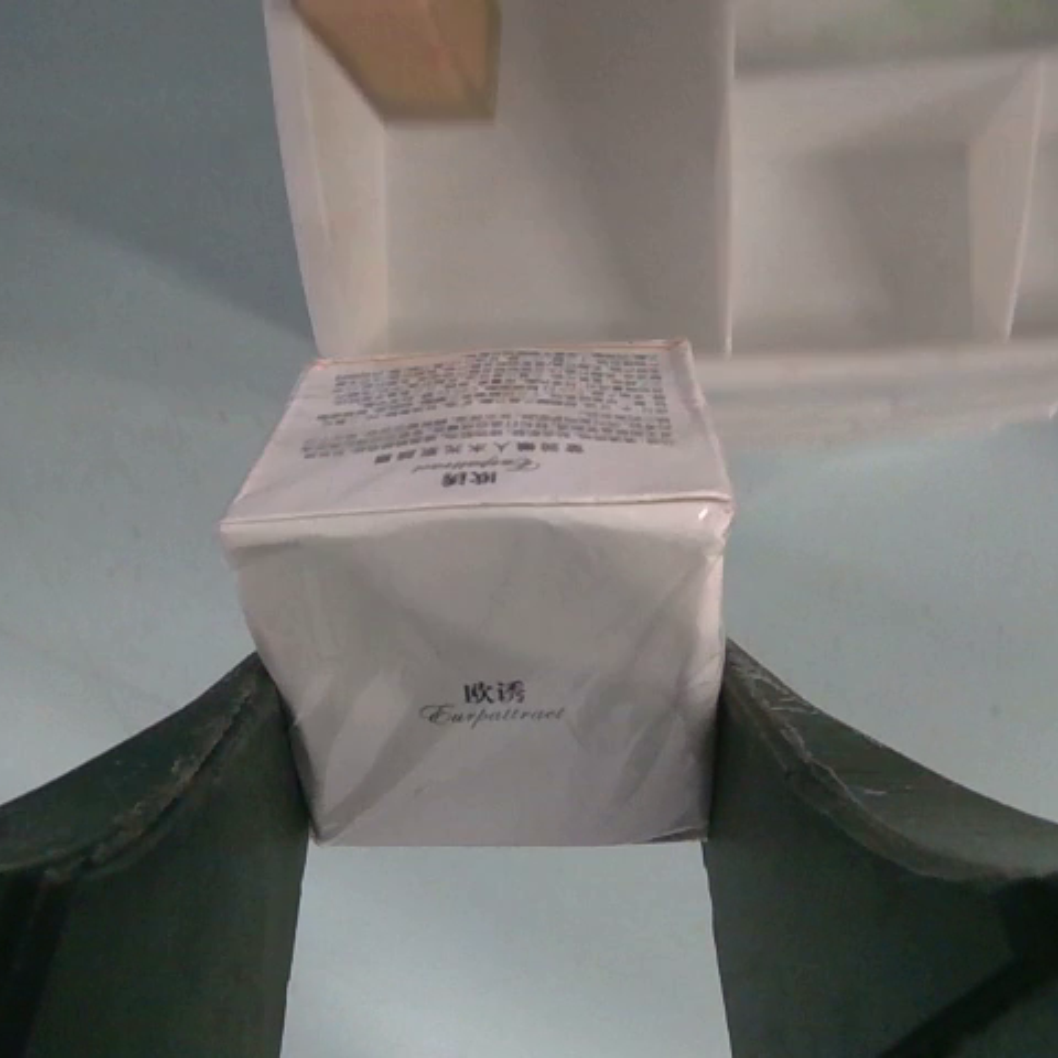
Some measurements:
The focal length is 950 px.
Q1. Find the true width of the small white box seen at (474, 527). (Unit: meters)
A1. 0.055 meters or so.

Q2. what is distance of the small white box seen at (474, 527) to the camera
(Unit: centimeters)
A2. I'd say 10.3 centimeters.

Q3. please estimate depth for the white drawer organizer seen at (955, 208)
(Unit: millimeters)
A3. About 230 millimeters from the camera.

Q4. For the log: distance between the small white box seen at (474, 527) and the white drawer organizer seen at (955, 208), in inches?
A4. ~7.4 inches

